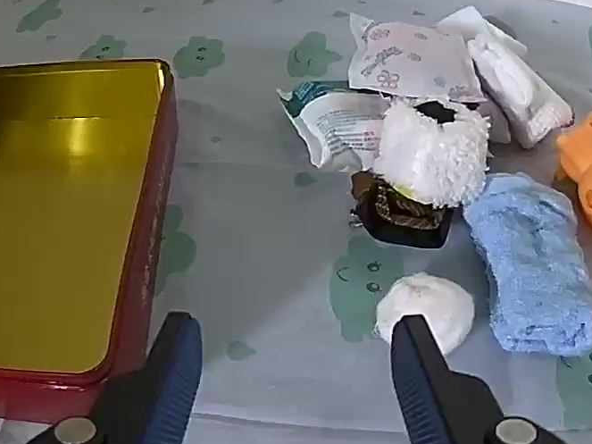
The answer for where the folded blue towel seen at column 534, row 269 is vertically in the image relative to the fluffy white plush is down.
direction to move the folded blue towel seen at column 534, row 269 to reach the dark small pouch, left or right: left
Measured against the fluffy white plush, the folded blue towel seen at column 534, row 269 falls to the right in the image.
